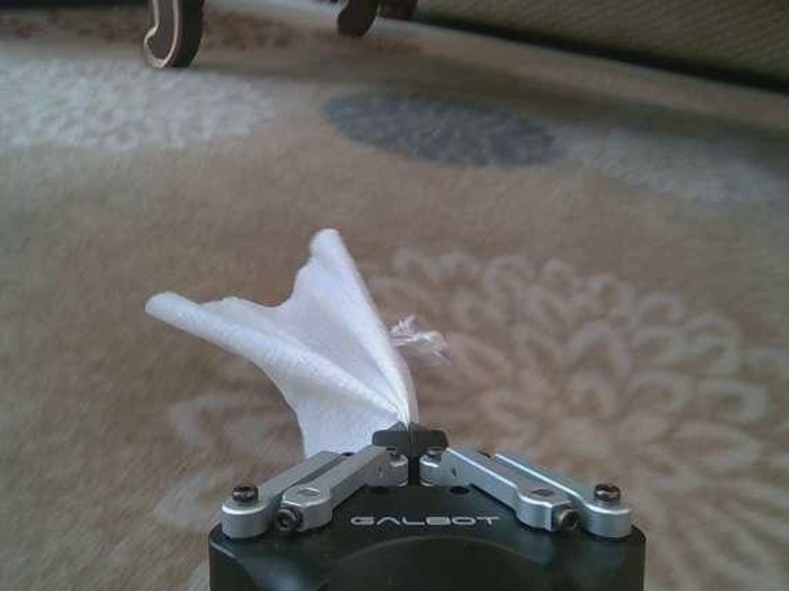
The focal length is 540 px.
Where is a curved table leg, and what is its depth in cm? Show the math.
Position in the image: (173, 39)
Endpoints: (152, 23), (201, 26)
Apparent size = √((201 - 152)² + (26 - 23)²) = 49 px
Actual size ≈ 7.9 cm
Distance = focal length × actual size / apparent size = 540 × 7.9 / 49 = 87.1 cm
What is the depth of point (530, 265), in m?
0.478
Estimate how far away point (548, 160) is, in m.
0.742
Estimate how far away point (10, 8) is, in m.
1.160
